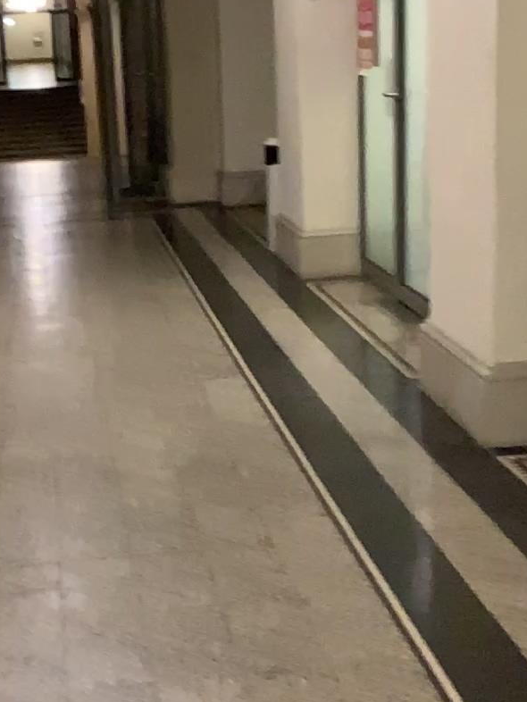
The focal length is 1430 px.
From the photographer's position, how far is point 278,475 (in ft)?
15.0

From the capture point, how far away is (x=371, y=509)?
421 cm

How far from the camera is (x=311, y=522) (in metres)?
4.15

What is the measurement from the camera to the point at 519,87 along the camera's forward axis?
183 inches

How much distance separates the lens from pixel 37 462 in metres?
4.77
